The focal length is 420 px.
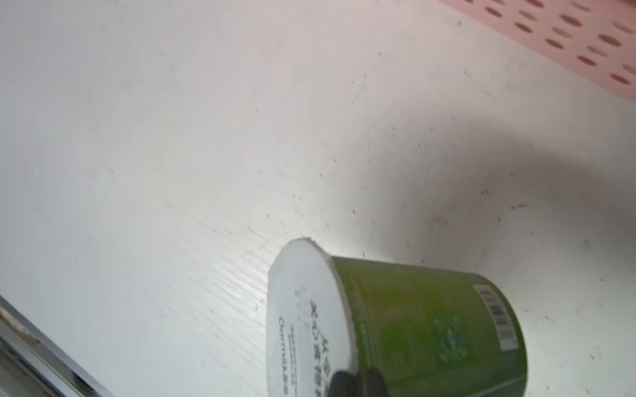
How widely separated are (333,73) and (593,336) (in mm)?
174

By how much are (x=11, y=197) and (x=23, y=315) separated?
2.82 inches

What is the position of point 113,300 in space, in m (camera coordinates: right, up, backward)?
(-0.122, -0.056, -0.268)

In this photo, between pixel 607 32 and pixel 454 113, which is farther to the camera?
pixel 454 113

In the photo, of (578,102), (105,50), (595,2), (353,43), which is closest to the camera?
(595,2)

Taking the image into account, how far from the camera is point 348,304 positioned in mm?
100

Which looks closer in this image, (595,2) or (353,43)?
(595,2)

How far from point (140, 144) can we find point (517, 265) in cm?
22.2

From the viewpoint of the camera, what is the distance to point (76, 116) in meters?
0.275

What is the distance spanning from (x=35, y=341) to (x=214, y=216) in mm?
146

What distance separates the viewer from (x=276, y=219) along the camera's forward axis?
234 millimetres

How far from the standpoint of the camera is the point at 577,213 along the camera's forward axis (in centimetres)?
18.8

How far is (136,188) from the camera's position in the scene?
26.2 centimetres

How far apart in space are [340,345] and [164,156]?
0.630 ft

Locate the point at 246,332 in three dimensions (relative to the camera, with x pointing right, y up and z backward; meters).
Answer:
(-0.038, -0.068, -0.241)

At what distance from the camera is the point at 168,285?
0.840ft

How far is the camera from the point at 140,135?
10.25 inches

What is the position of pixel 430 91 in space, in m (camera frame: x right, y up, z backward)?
(0.059, 0.052, -0.207)

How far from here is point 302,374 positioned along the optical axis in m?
0.117

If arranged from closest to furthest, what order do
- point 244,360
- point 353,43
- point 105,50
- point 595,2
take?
point 595,2 < point 353,43 < point 244,360 < point 105,50

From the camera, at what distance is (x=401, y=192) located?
21.3 cm

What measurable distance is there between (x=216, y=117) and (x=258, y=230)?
66 mm

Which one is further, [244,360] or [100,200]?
[100,200]
